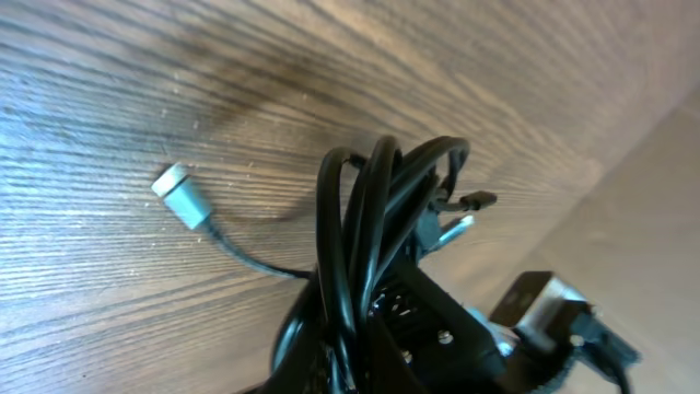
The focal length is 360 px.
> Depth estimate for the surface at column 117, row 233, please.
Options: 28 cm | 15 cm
15 cm
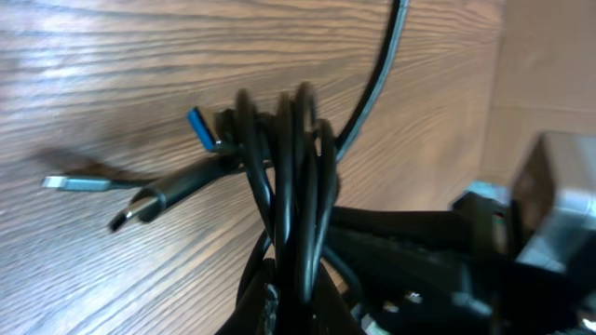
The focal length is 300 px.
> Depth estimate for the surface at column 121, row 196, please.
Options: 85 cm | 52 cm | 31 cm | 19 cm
19 cm
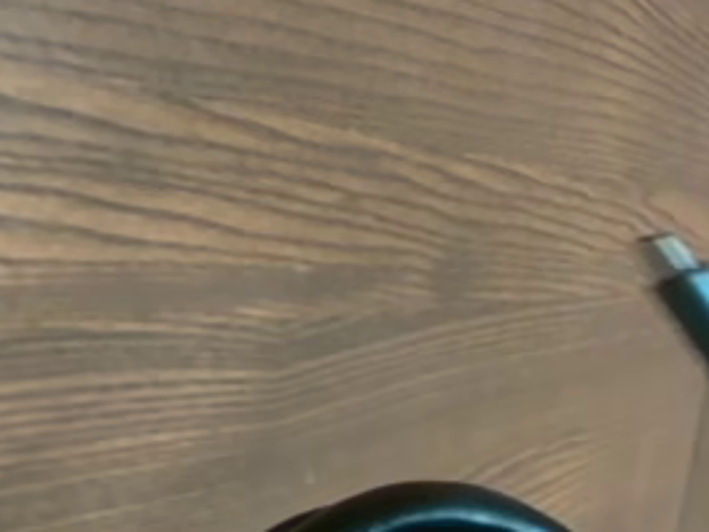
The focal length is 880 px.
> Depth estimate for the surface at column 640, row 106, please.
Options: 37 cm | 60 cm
60 cm
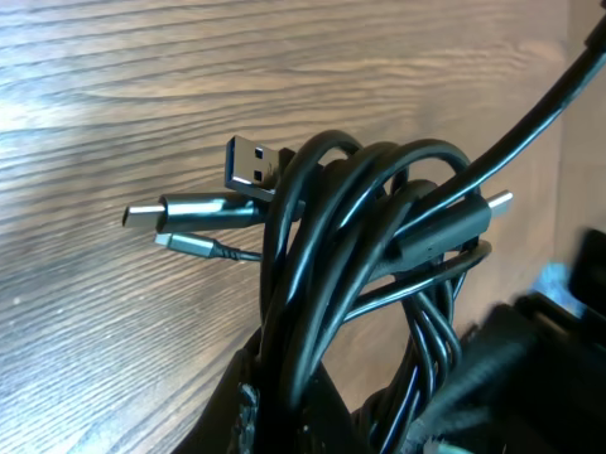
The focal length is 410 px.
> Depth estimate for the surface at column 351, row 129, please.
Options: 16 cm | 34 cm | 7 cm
34 cm
